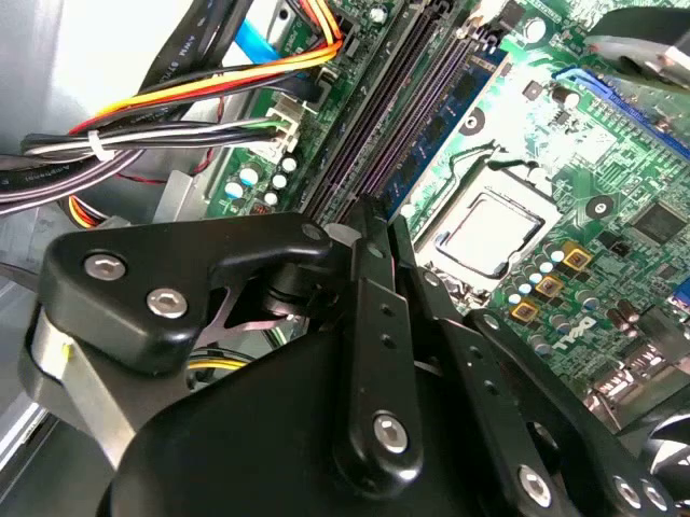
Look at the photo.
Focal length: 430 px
For the spot at pixel (274, 276) versus the CPU socket seen at (490, 232), the deeper object is the CPU socket seen at (490, 232).
The distance between the camera and the spot at pixel (130, 140) comes out to 12.8 cm.
The depth at the spot at pixel (505, 489) is 6.3 cm.
In this image, the depth of the spot at pixel (233, 190) is roughly 18.5 cm.
From the viewpoint of this photo, the spot at pixel (408, 427) is 6.7 cm away.
Measured from the camera, the spot at pixel (649, 431) is 18.8 cm away.
Straight-line distance, the CPU socket seen at (490, 232) to the spot at pixel (649, 431): 11.4 cm.
